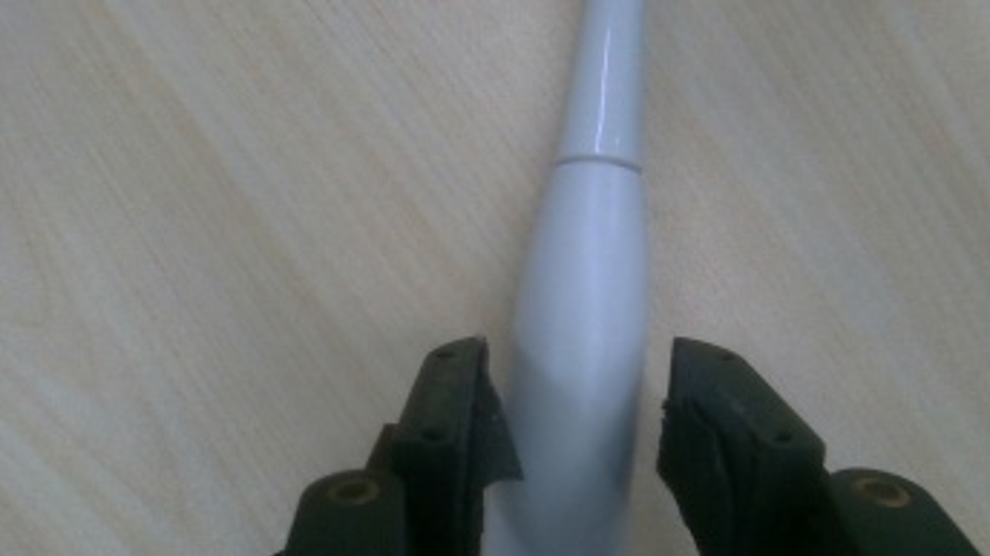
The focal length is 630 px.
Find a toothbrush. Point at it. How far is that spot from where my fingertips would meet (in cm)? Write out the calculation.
Where the fingertips would meet: pixel (569, 381), depth ≈ 11.2 cm
Toothbrush: pixel (556, 514), depth ≈ 8.8 cm
Ahead = object depth - fingertip depth = 8.8 - 11.2 = -2.4 cm
Right of the fingertips ≈ -0.4 cm
Down from the fingertips ≈ 1.7 cm
Distance = √(ahead² + right² + down²) = √((-2.4)² + (-0.4)² + 1.7²) = 3.0 cm
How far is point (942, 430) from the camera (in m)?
0.133
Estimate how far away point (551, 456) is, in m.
0.088
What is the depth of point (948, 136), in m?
0.132
